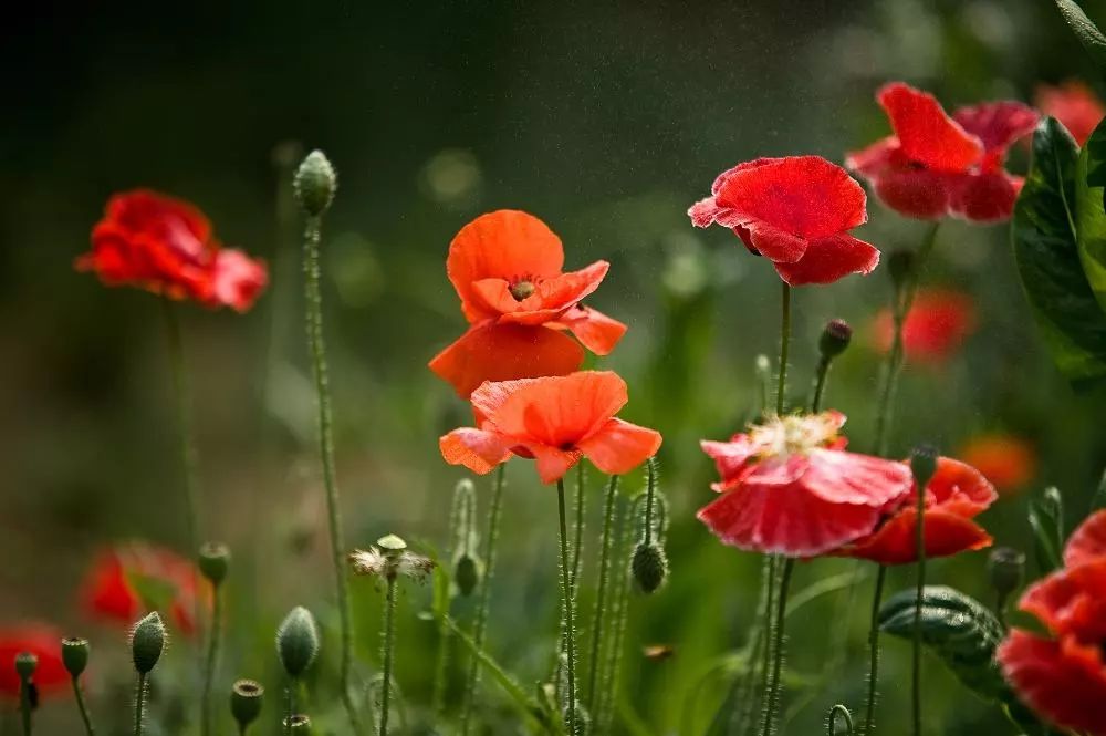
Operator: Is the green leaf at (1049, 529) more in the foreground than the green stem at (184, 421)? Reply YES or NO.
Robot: YES
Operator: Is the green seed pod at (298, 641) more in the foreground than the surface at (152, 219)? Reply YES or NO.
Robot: YES
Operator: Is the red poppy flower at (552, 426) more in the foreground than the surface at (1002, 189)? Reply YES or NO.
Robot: YES
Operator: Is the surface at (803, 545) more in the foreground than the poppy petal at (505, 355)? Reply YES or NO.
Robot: YES
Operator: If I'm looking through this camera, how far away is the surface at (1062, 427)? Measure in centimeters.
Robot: 103.5 cm
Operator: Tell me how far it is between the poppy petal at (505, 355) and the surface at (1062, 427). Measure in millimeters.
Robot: 449 mm
